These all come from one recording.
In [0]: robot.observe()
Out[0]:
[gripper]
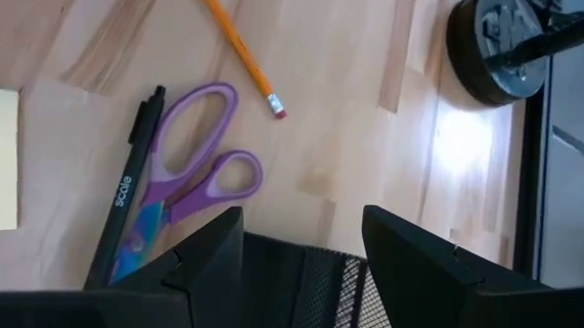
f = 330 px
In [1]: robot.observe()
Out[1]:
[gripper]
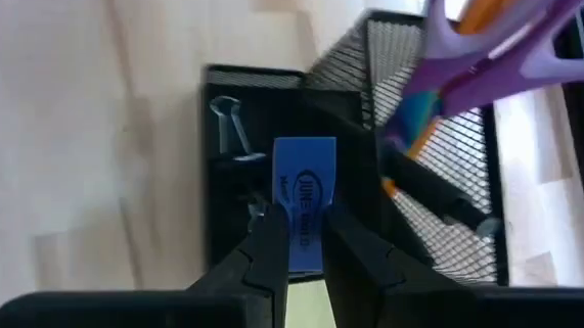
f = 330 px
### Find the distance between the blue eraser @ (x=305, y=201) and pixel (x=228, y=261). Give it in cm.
3.7

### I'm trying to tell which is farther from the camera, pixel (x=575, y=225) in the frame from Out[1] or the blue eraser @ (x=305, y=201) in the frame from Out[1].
pixel (x=575, y=225) in the frame from Out[1]

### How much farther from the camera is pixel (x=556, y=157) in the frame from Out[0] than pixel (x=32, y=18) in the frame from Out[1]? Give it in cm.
191.3

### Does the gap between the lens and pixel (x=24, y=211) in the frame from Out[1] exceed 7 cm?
yep

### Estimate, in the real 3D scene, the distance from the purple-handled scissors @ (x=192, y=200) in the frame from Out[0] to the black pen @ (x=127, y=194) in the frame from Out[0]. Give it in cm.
4.1

